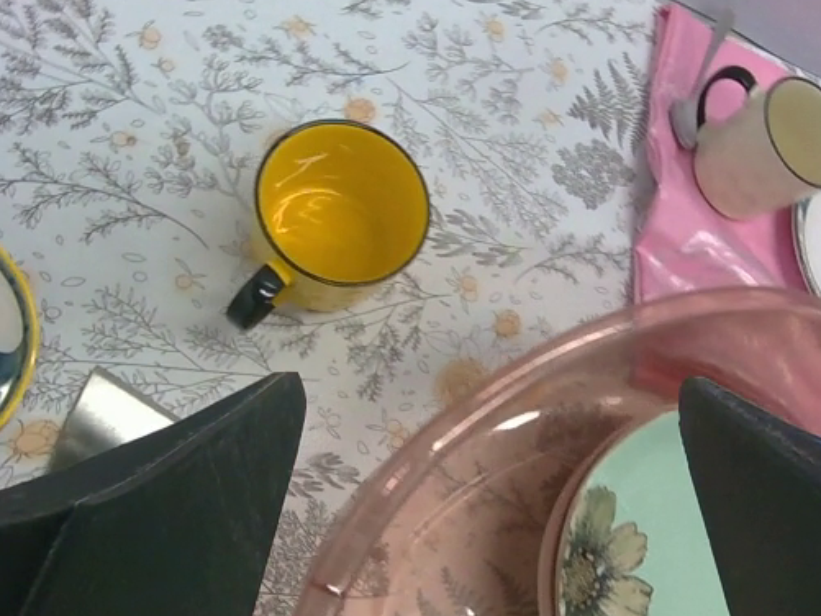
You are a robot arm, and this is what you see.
[request] How far the fingers are from the yellow mug at (x=341, y=200), in cm? Digits only.
[reply] 27.5
[request] How far the fingers are from the mint-green plate at (x=641, y=613), in cm? Digits only.
[reply] 27.8
